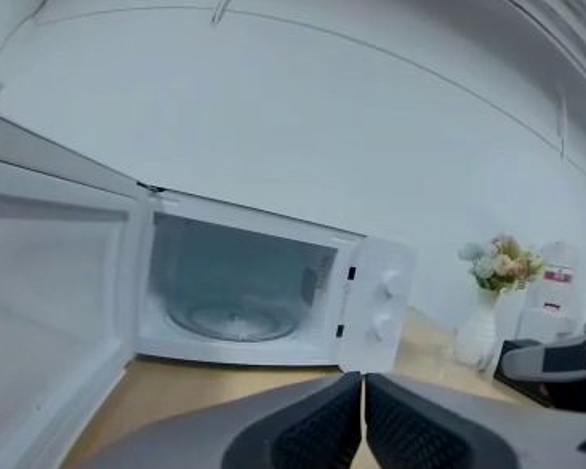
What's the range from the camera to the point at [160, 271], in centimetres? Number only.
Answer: 50.6
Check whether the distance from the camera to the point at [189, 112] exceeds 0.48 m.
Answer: Yes.
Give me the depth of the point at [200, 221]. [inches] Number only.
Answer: 13.8
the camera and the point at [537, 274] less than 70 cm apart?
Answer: Yes.
